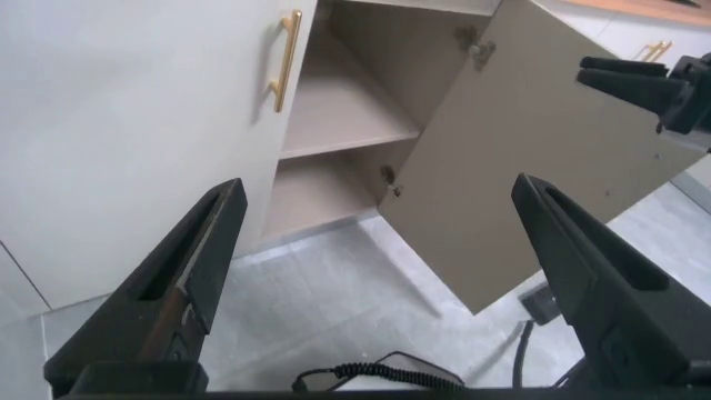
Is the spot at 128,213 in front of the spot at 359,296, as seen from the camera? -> Yes
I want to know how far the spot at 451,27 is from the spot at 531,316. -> Roughly 927 mm.
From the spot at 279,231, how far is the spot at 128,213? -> Straight line: 383 mm.
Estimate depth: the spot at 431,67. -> Its depth is about 822 mm.
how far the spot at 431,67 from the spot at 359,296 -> ~622 mm
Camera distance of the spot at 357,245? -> 1124 mm or so.
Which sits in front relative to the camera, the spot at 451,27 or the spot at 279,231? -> The spot at 451,27.
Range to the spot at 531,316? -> 1173 mm, roughly.
